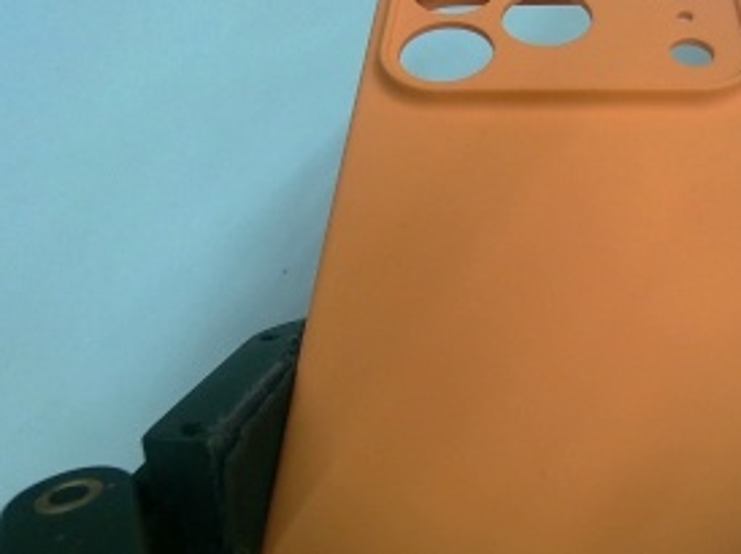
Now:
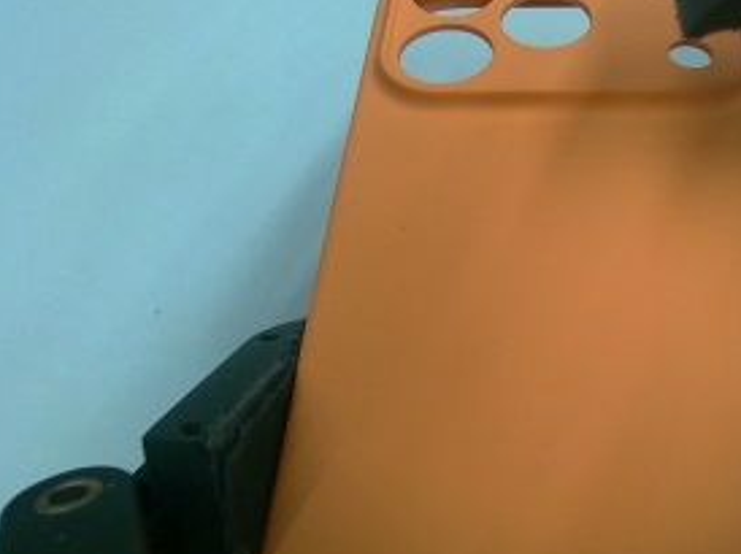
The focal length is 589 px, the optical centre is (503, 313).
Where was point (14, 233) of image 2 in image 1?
[157, 195]
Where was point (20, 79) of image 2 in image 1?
[168, 56]
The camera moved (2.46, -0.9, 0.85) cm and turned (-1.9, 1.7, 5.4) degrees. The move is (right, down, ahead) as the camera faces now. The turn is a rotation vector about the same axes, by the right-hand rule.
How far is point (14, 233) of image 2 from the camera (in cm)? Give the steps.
Match in image 1: (157, 195)
Lens distortion: small
Without the rotation = (157, 195) rotated by (1.9, -1.7, -5.4) degrees = (120, 207)
Disparity in x = 120 − 14 = 106 px
Pixels from centre = 120 − 503 = -383 px
Depth = (focal length × move right − pixels from centre × move ahead) ÷ disparity = (589 × 2.46 − (-383) × 0.85) ÷ 106 = (1448.94 − (-325.55)) ÷ 106 = 1774.49 ÷ 106 = 16.7 cm
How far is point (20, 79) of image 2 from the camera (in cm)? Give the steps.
Match in image 1: (168, 56)
Lens distortion: small
Without the rotation = (168, 56) rotated by (1.9, -1.7, -5.4) degrees = (115, 62)
Disparity in x = 115 − 20 = 95 px
Pixels from centre = 115 − 503 = -388 px
Depth = (focal length × move right − pixels from centre × move ahead) ÷ disparity = (589 × 2.46 − (-388) × 0.85) ÷ 95 = (1448.94 − (-329.8)) ÷ 95 = 1778.74 ÷ 95 = 18.7 cm
